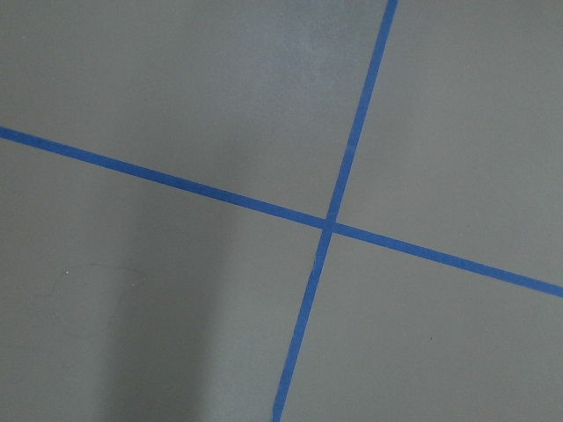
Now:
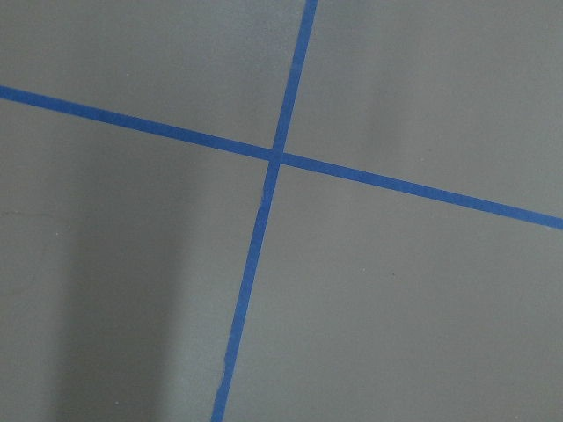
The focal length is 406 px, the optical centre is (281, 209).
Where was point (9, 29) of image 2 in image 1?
[107, 107]
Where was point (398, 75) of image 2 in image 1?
[441, 158]
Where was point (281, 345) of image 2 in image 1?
[324, 400]
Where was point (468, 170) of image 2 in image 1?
[503, 246]
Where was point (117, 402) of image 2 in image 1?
out of view
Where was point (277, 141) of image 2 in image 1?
[330, 212]
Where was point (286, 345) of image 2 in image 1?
[329, 400]
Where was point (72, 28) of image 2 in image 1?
[160, 108]
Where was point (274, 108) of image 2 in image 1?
[329, 183]
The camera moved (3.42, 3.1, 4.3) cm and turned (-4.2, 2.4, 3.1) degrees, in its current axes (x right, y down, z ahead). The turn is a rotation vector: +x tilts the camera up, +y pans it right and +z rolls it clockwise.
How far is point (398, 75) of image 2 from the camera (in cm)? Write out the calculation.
Same point in image 1: (441, 158)
Lens distortion: small
With the camera's turn undone = (441, 158) rotated by (4.2, -2.4, -3.1) degrees = (420, 120)
Disparity in y = 120 - 75 = 45 px
Pixels from centre = 120 - 209 = -89 px
Depth = (focal length * move down - pixels from centre * move ahead) / disparity = (406 * 3.1 - (-89) * 4.3) / 45 = (1258.6 - (-382.7)) / 45 = 1641.3 / 45 = 36.5 cm
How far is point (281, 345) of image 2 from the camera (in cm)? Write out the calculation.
Same point in image 1: (324, 400)
Lens distortion: small
With the camera's turn undone = (324, 400) rotated by (4.2, -2.4, -3.1) degrees = (315, 362)
Disparity in x = 315 - 281 = 34 px
Pixels from centre = 315 - 281 = 34 px
Depth = (focal length * move right - pixels from centre * move ahead) / disparity = (406 * 3.42 - 34 * 4.3) / 34 = (1388.52 - 146.2) / 34 = 1242.32 / 34 = 36.5 cm
